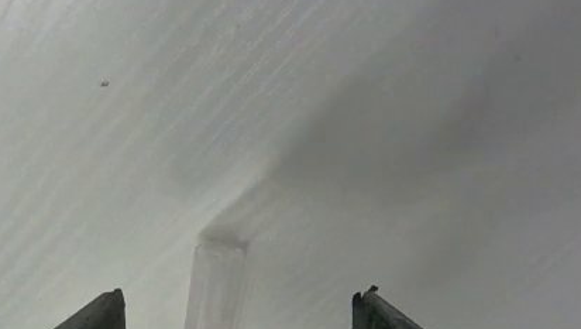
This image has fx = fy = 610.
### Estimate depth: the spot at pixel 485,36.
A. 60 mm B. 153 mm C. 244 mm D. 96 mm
B. 153 mm

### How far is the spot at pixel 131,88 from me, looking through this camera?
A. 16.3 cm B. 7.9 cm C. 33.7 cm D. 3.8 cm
A. 16.3 cm

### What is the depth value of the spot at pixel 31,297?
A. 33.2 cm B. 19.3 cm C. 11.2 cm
B. 19.3 cm

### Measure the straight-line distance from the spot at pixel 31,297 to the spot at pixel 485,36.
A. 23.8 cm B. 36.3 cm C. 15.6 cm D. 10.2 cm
C. 15.6 cm

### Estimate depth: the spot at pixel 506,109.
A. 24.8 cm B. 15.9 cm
B. 15.9 cm

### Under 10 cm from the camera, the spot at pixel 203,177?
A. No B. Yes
A. No

